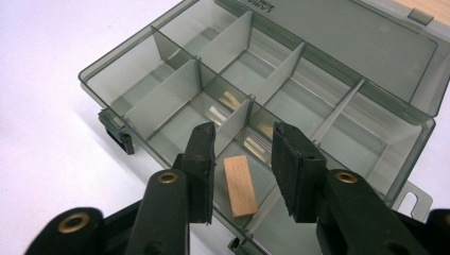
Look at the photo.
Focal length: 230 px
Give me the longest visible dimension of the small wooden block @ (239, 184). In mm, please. around 35 mm
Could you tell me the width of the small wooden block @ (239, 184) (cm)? around 1.4 cm
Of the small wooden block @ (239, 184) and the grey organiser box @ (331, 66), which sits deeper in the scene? the grey organiser box
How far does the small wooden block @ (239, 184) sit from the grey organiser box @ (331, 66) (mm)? around 108 mm
